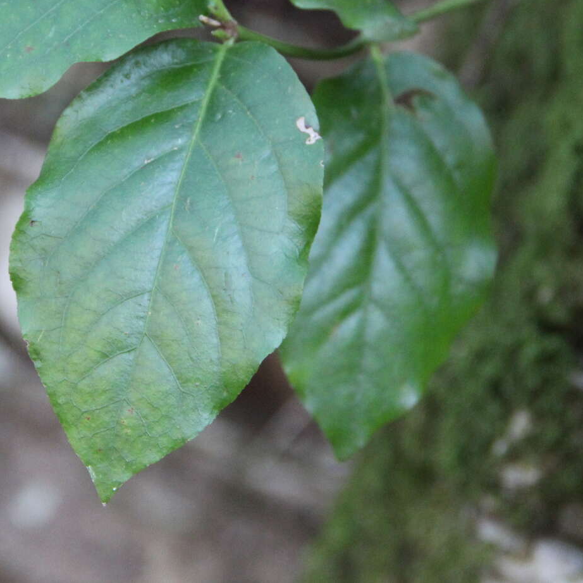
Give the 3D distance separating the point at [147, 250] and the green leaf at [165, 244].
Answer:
The distance from the point at [147, 250] to the green leaf at [165, 244] is 0.4 cm.
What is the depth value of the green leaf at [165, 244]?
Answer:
The depth of the green leaf at [165, 244] is 21.0 cm.
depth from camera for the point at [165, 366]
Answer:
The distance between the camera and the point at [165, 366] comes out to 20.6 cm.
